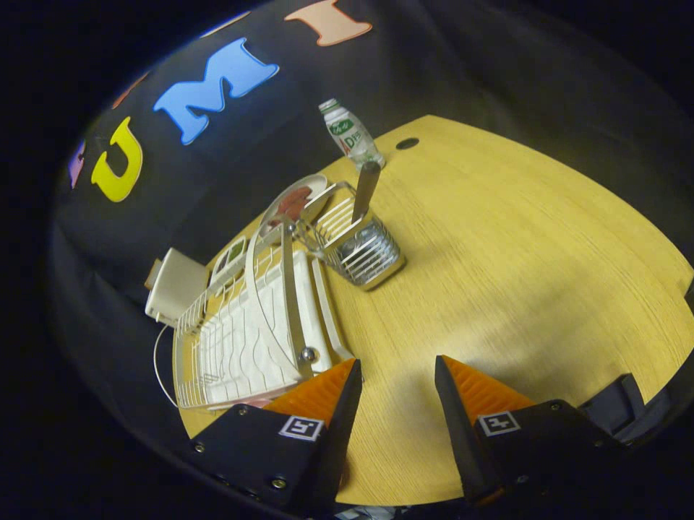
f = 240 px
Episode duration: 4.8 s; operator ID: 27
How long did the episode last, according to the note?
4.8 s

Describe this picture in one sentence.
A robot gripper with orange-lined fingers is over a wooden table that has a white dish rack, a utensil basket and a bottle on it, with colourful letters on a dark backdrop behind.

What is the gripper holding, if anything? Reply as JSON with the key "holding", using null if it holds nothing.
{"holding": null}

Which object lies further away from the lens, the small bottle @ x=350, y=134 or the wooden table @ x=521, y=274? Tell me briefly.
Looks like the small bottle.

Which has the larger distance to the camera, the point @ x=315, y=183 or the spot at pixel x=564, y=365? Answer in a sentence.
The point @ x=315, y=183 is farther.

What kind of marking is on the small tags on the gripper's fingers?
Black and white square code patterns

